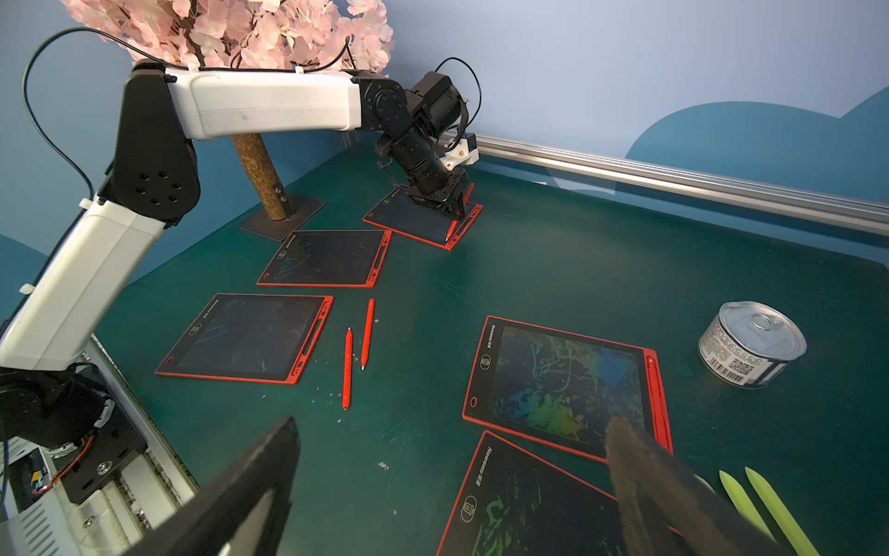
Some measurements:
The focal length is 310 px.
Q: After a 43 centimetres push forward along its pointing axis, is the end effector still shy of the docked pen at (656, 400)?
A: no
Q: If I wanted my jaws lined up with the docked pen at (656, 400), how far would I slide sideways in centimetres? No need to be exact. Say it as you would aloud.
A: twenty-five centimetres to the right
